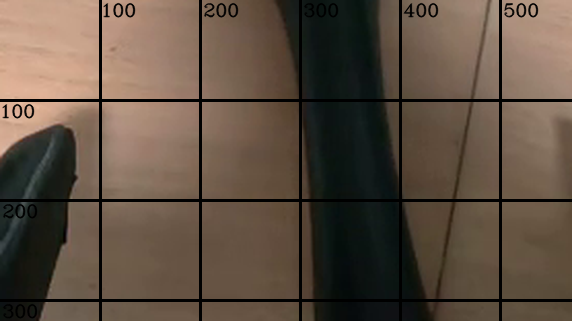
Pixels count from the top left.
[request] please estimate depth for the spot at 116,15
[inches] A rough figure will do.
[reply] 6 inches.
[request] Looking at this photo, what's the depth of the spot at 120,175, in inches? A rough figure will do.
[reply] 6 inches.
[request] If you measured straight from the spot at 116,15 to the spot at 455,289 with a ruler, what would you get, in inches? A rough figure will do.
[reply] 4 inches.
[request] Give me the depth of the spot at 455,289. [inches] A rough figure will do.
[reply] 5 inches.
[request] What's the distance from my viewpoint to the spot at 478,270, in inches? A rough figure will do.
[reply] 5 inches.
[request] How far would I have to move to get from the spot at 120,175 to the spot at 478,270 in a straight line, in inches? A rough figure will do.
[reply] 3 inches.
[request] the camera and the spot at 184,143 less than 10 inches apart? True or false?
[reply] True.
